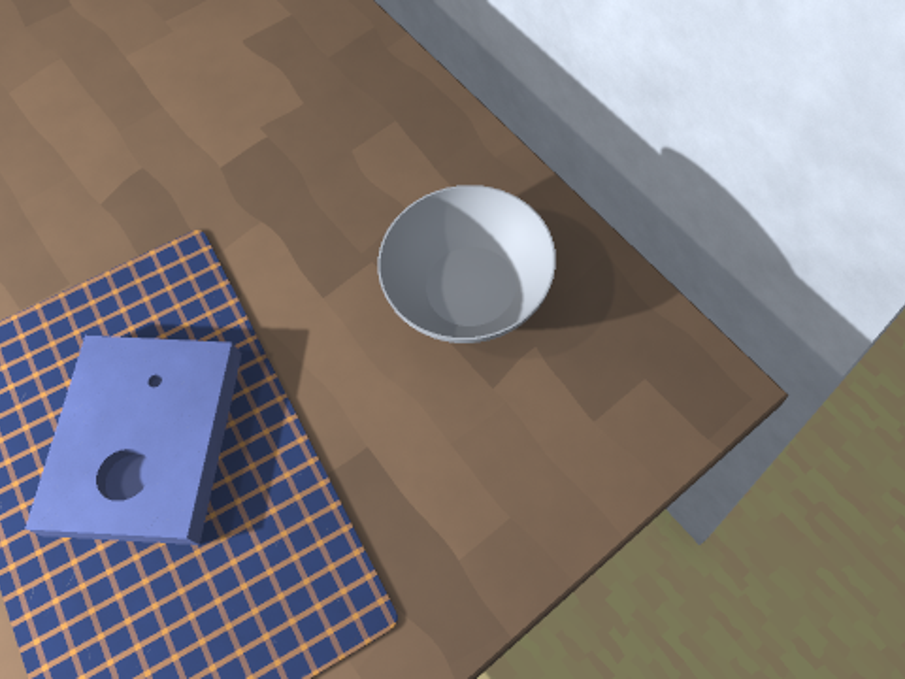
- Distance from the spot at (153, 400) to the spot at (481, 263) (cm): 27.5
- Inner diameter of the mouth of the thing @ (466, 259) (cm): 13.5
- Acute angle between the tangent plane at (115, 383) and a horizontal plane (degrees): 0
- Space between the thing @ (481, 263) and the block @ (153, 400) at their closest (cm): 12.3
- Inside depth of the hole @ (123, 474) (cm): 1.4
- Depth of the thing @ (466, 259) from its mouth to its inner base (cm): 4.3
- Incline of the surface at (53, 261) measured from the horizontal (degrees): 0
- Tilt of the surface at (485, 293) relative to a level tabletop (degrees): 0
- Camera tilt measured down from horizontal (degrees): 65
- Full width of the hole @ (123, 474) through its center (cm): 3.9
